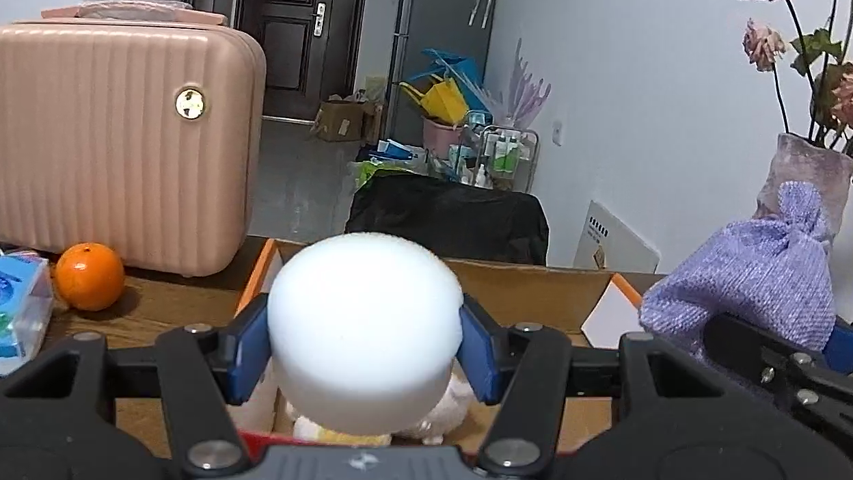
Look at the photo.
Which half of the photo, left or right, would you crop off to get rid of the pouch?
Right

If image x increased to the left instead, would the x of the pouch minus the x of the round white sponge be positive or negative?
Negative

